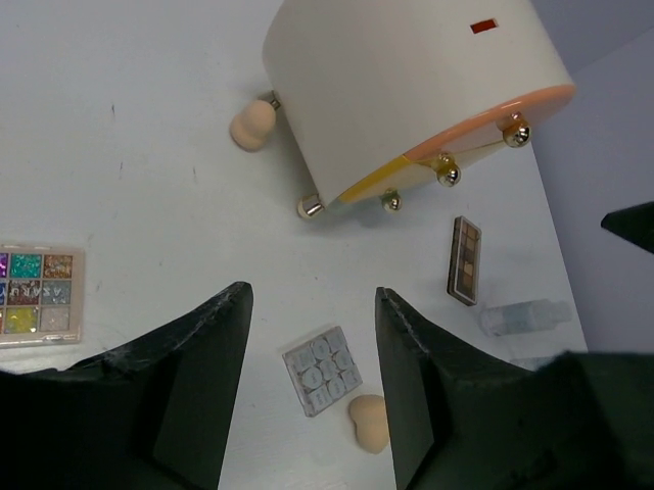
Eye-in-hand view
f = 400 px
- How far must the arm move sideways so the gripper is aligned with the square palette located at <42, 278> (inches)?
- 7.9in to the left
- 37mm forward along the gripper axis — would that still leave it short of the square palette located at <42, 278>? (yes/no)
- yes
